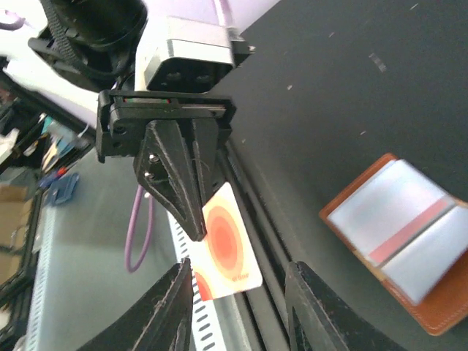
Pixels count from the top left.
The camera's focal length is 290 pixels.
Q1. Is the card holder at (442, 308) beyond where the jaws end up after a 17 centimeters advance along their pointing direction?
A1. No

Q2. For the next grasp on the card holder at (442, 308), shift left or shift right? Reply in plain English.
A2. Relative to my fingers, the card holder at (442, 308) is on my right.

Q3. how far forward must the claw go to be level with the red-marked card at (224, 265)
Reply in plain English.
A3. The gripper's remaining advance to be level with the red-marked card at (224, 265) is 2.2 inches.

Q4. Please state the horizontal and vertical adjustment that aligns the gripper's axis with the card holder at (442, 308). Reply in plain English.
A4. To center the card holder at (442, 308) on the tool axis, the gripper moves 6.1 inches to the right and 4.4 inches down.

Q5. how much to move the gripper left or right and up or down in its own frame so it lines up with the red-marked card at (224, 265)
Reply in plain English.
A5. In the gripper's frame, pointing the fingers straight at the red-marked card at (224, 265) calls for a shift of 0.3 inches to the left and 1.8 inches down.

